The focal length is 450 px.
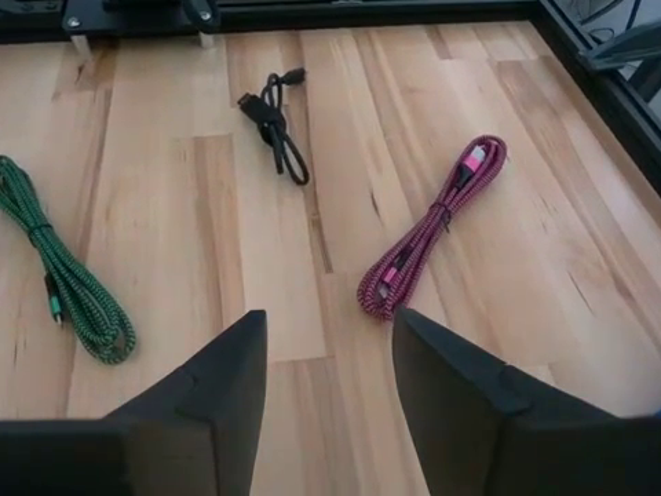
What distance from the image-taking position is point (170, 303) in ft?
0.813

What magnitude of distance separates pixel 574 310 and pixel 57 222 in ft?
1.055

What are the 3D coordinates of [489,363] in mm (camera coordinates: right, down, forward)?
(27, 20, 79)

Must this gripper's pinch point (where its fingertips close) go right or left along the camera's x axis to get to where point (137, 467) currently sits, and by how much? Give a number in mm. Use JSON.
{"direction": "left", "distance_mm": 16}

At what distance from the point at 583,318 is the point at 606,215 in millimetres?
88

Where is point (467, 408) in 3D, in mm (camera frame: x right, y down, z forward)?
(22, 26, 73)

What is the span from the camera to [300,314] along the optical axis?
0.253 m

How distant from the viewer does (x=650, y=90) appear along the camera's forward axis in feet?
1.384

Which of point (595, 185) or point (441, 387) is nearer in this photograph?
point (441, 387)

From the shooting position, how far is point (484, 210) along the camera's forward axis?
0.309 meters

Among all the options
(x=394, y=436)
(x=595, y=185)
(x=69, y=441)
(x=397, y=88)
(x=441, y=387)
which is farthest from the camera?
(x=397, y=88)

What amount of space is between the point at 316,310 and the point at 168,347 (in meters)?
0.084

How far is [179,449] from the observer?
41mm

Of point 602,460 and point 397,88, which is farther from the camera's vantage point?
point 397,88

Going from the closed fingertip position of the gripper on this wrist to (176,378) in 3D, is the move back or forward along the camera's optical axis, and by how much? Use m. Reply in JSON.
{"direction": "back", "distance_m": 0.043}

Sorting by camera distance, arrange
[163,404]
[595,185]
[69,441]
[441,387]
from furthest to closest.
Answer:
1. [595,185]
2. [441,387]
3. [163,404]
4. [69,441]

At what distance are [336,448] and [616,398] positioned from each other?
151 millimetres

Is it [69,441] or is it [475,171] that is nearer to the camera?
[69,441]

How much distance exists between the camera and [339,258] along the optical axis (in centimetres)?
27.7

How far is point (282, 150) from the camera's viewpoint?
30.8 cm

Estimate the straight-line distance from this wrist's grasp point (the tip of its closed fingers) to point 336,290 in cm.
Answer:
15.5

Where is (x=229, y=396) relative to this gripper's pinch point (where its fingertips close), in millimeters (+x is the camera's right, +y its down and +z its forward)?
(-15, 2, -47)

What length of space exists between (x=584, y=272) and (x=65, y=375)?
307 millimetres

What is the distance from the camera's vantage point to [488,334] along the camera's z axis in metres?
0.259

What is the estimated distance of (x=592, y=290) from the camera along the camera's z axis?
28.3 cm

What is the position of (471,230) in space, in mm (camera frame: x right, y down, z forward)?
(91, -11, 299)
